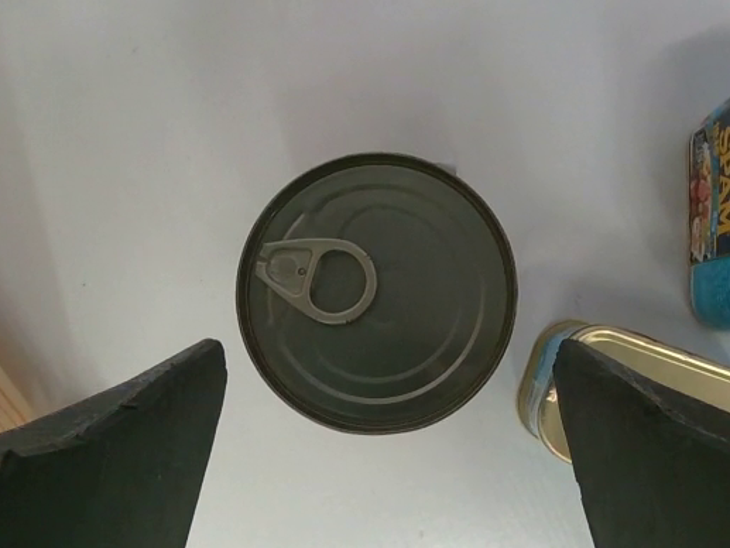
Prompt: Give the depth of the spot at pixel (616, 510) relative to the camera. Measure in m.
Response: Approximately 0.105 meters.

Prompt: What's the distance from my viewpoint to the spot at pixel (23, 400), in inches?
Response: Approximately 9.9 inches.

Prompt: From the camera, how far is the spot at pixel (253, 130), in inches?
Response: Approximately 10.6 inches.

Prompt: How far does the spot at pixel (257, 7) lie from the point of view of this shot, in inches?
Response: Approximately 10.9 inches.

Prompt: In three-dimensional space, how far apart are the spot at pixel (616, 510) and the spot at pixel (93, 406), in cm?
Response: Approximately 10.1 centimeters.

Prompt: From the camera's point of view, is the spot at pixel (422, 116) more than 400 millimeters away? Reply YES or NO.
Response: NO.

